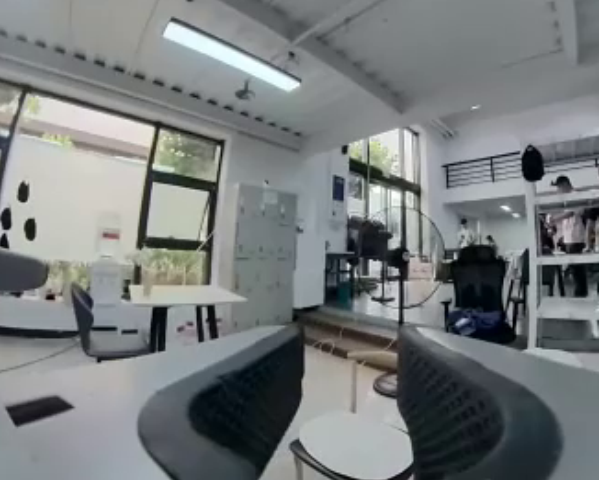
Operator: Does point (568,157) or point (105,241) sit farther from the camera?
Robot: point (105,241)
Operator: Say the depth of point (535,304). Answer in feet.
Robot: 5.1
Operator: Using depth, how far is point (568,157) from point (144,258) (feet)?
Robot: 11.3
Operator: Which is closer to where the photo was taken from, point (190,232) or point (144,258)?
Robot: point (144,258)
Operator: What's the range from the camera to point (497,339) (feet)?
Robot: 5.9
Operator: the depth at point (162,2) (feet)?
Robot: 5.6
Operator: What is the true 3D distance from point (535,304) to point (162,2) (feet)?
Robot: 12.1
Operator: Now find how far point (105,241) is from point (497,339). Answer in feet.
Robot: 12.1
